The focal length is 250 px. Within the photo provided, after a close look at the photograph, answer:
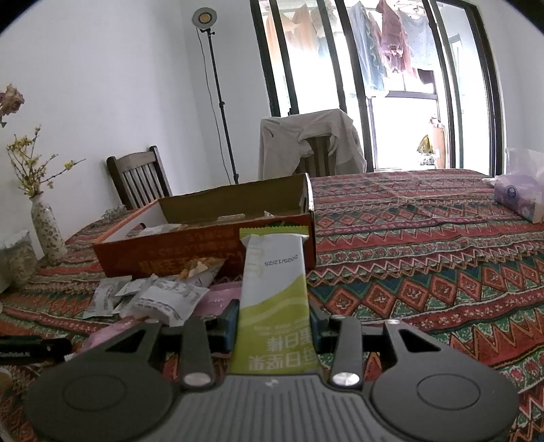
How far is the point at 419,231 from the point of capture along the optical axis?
332 millimetres

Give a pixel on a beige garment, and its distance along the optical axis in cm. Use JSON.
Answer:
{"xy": [306, 143], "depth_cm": 118.1}

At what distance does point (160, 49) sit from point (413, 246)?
186.1 centimetres

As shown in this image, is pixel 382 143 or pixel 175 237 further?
pixel 382 143

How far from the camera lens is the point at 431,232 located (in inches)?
12.65

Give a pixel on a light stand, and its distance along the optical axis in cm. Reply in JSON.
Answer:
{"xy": [218, 95], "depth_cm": 156.4}

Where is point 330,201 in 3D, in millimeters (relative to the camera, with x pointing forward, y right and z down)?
(516, 120, -93)

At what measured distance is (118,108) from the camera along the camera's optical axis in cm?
90.4

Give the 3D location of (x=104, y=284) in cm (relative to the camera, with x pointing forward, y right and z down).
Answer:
(30.5, -24.5, 5.7)

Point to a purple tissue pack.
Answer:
(520, 197)

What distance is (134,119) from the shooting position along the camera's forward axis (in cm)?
104.5

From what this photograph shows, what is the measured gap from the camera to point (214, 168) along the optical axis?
200.5 centimetres

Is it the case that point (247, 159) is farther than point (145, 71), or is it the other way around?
point (247, 159)

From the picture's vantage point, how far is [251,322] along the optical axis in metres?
0.114

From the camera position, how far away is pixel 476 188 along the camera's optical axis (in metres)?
0.471

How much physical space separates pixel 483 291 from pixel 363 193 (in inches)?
15.00

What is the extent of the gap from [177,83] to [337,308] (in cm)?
191.3

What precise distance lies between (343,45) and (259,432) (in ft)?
7.874

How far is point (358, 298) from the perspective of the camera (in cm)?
23.4

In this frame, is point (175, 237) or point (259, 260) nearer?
point (259, 260)
